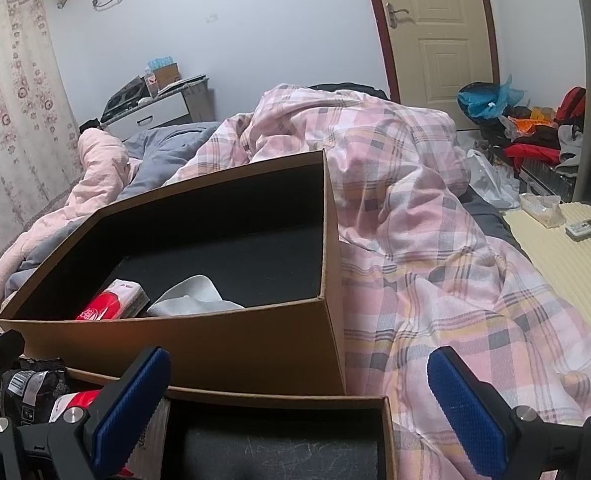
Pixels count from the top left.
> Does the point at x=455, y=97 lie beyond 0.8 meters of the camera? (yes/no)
yes
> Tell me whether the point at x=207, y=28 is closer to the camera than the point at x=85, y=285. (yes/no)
no
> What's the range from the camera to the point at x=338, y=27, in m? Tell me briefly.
Depth: 1.7 meters.
